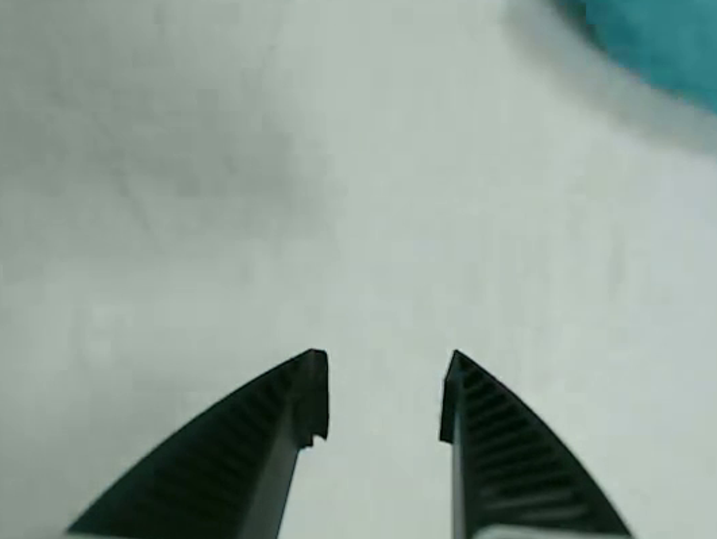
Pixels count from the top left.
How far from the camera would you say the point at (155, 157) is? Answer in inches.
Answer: It's about 6.8 in away.
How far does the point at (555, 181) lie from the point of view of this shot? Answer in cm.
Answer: I'd estimate 18.3 cm.
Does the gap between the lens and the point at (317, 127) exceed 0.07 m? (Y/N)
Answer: Y
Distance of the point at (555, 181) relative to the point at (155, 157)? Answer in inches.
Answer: The distance is about 4.6 in.
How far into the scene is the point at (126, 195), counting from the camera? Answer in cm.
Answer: That's 17.4 cm.
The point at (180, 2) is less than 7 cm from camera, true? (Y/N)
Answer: N
